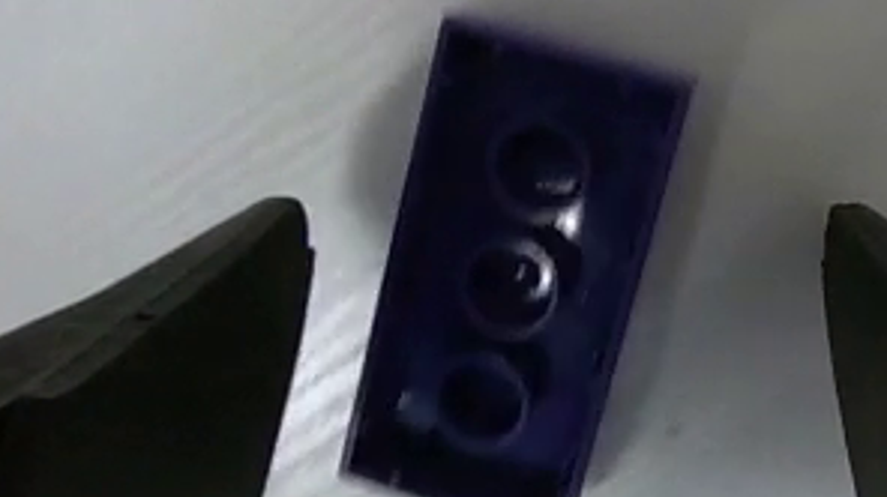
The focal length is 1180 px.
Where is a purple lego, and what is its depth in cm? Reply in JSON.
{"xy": [543, 139], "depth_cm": 14.8}
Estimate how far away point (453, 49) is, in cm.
14.8
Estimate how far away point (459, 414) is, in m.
0.154
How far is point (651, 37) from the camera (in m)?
0.152
